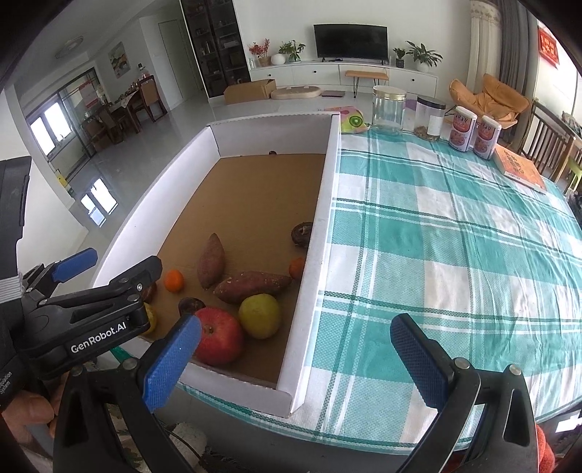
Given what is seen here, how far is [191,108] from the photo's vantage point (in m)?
2.848

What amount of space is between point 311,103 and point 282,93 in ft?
1.462

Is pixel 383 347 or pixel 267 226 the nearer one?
pixel 383 347

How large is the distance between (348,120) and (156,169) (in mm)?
2073

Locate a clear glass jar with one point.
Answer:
(388, 110)

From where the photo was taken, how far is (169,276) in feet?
0.972

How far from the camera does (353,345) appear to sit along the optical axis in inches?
9.51

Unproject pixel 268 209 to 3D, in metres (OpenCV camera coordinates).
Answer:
(-0.044, -0.072, 0.383)

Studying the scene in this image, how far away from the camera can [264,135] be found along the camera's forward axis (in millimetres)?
452

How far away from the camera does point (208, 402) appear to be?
8.49 inches

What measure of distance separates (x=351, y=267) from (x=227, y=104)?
3173 mm

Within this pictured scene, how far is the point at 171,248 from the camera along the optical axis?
0.361 meters

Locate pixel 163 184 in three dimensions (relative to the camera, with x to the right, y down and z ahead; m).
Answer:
(-0.240, -0.120, 0.347)

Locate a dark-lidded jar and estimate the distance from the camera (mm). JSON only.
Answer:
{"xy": [430, 118], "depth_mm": 435}

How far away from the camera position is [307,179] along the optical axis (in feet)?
1.368

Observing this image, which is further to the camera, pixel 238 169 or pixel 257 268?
pixel 238 169

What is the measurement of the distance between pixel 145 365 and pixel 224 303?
8.99 inches

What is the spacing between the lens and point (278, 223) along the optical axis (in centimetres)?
36.0

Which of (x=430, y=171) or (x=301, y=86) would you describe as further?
(x=301, y=86)

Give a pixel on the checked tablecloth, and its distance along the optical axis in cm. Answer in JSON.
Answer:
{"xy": [455, 233], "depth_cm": 30.7}
